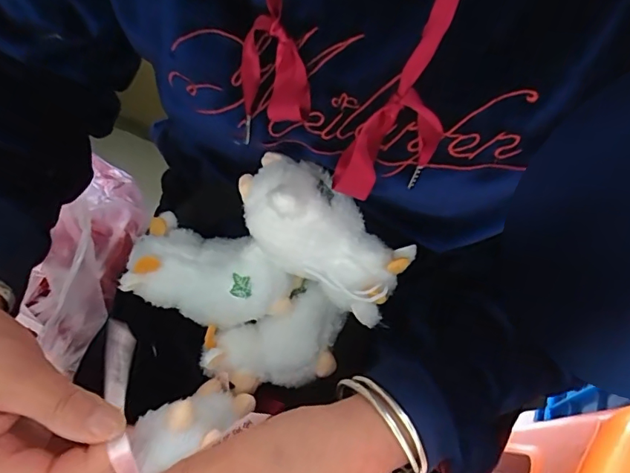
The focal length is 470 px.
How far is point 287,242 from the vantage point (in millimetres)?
291

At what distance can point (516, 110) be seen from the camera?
0.739 ft

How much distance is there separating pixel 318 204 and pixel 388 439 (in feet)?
0.45

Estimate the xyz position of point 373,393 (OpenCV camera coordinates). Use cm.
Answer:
(3.3, 8.8, 26.8)

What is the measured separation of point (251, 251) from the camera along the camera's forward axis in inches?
12.60

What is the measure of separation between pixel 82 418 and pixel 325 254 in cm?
16.2

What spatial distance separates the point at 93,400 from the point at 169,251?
12.0 cm

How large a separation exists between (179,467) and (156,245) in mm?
151

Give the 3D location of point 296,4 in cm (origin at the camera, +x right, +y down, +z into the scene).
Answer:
(-1.0, -11.8, 24.2)

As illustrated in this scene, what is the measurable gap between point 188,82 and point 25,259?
0.16 m

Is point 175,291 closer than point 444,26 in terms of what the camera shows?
No

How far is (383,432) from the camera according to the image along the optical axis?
0.827 ft

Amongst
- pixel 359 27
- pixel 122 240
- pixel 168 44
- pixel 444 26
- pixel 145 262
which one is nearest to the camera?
pixel 444 26

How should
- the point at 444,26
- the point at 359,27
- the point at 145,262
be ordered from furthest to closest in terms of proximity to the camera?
the point at 145,262, the point at 359,27, the point at 444,26

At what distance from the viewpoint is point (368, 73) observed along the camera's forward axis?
244mm

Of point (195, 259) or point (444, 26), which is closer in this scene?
point (444, 26)

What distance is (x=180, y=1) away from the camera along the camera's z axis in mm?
256

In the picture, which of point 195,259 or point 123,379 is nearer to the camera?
point 123,379

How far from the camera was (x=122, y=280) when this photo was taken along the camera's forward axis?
33.0 centimetres

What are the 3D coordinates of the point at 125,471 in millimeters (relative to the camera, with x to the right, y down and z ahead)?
(-103, 128, 262)

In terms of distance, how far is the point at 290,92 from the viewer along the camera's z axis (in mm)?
254

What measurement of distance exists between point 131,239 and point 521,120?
455 mm

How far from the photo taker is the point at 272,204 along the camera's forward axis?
0.890 feet
